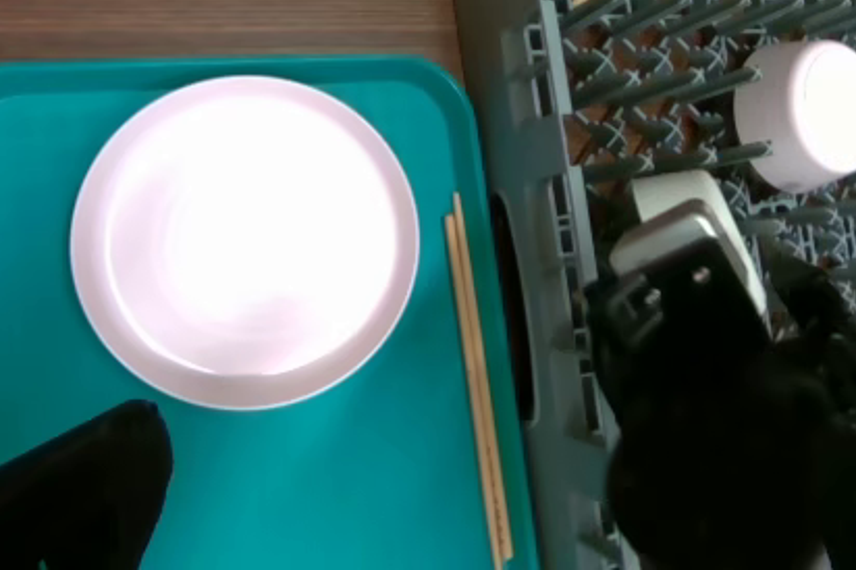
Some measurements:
In terms of width, is the plate at pixel column 244, row 225 smaller than 24 cm? (yes/no)
Answer:
Yes
On the screen, to get to the teal tray at pixel column 331, row 483, which vertical direction does the plate at pixel column 244, row 225 need to take?
Answer:
Down
Right or left: which way would the plate at pixel column 244, row 225 need to move to be horizontally centred in the frame?
Answer:
Right
